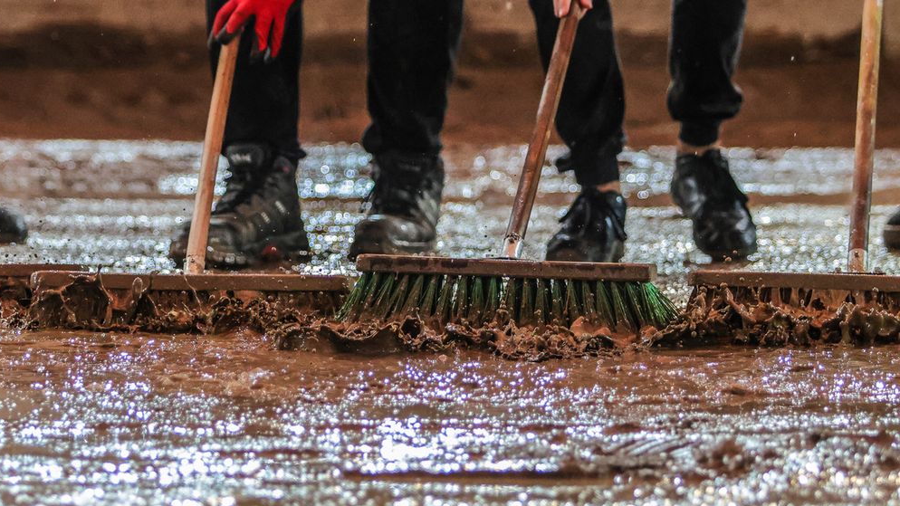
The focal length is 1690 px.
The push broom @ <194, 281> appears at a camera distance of 277 centimetres.
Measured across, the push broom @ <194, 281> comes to 50 centimetres.
